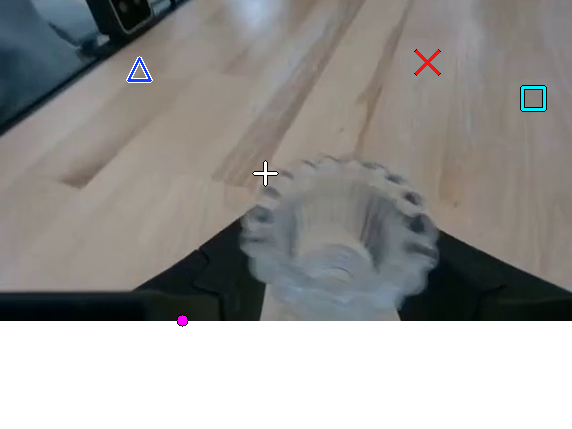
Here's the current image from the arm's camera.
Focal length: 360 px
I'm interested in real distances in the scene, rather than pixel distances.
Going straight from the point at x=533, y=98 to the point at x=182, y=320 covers twenty-eight centimetres.
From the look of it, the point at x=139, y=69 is thirty centimetres from the camera.
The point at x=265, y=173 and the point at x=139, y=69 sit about seventeen centimetres from each other.
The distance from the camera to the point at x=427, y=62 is twenty-eight centimetres.
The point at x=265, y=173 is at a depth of twenty-one centimetres.
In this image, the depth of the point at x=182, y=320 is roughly four centimetres.
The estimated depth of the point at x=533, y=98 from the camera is twenty-four centimetres.
